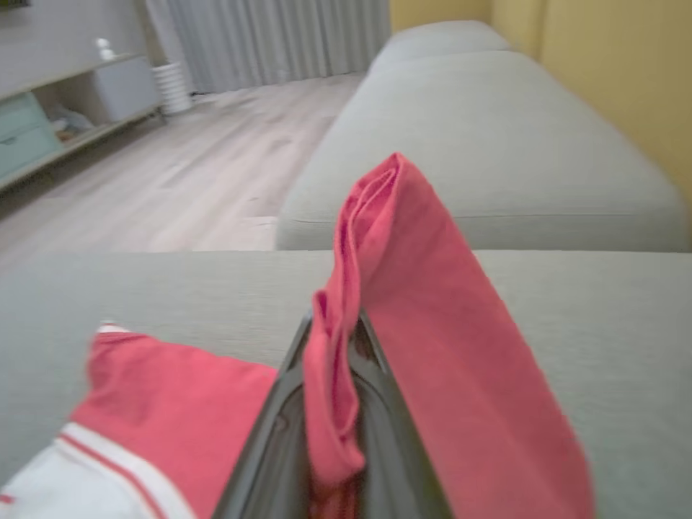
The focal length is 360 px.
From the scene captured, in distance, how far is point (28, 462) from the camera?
0.664 feet

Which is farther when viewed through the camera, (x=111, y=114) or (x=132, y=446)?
(x=111, y=114)

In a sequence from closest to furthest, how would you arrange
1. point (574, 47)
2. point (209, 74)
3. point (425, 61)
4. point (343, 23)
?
point (574, 47), point (425, 61), point (343, 23), point (209, 74)

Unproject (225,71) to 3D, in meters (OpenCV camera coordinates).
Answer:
(-1.146, -1.784, 3.449)

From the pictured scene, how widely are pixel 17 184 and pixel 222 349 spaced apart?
273.4cm

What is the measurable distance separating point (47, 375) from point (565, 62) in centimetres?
125.6

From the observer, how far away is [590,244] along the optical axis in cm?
43.4

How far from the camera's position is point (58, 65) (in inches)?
86.82

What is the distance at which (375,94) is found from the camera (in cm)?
93.0

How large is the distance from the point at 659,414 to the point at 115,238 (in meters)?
1.524

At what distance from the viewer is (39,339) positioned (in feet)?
1.002

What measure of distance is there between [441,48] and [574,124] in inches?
39.63

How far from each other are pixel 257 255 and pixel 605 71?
0.802 metres

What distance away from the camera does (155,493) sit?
160 mm

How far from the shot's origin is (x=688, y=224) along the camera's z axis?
436mm

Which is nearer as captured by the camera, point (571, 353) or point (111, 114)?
point (571, 353)

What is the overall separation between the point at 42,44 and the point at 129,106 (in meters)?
0.565

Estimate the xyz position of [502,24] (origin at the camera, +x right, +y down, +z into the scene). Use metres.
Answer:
(0.733, -1.100, 1.751)

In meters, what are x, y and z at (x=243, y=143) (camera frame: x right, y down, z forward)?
(-0.577, -0.646, 2.025)

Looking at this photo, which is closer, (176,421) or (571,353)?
(176,421)

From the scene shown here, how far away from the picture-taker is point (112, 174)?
6.377 ft

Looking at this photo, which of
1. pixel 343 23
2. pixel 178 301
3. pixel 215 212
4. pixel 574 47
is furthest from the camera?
pixel 343 23

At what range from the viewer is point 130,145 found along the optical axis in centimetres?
241.9
